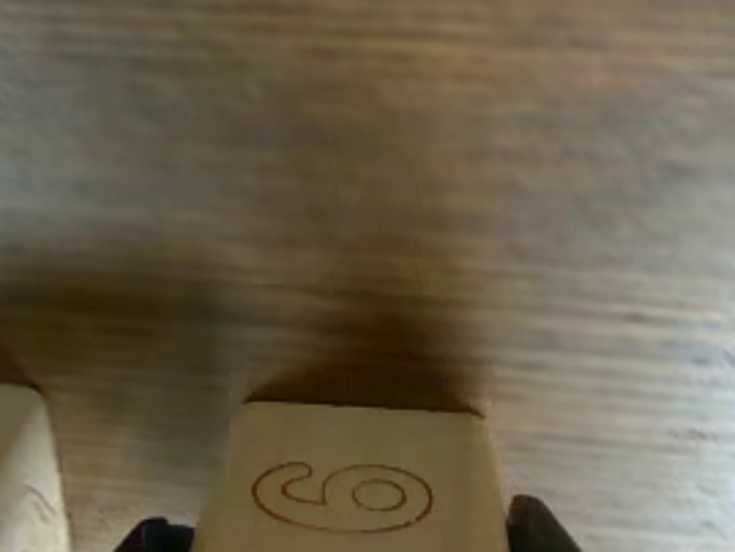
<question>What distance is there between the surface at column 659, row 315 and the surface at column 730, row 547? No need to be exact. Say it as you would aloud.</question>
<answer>thirty-six millimetres</answer>
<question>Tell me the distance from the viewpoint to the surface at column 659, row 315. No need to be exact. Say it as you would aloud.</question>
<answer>ninety-seven millimetres</answer>
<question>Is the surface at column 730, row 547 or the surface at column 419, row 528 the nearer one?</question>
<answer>the surface at column 419, row 528</answer>
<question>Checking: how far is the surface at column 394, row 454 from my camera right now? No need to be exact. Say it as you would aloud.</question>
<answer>ninety-six millimetres</answer>
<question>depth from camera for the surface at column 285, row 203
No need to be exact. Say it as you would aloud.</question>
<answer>ninety-three millimetres</answer>
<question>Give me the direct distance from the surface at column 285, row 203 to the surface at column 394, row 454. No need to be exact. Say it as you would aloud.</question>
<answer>twenty-nine millimetres</answer>
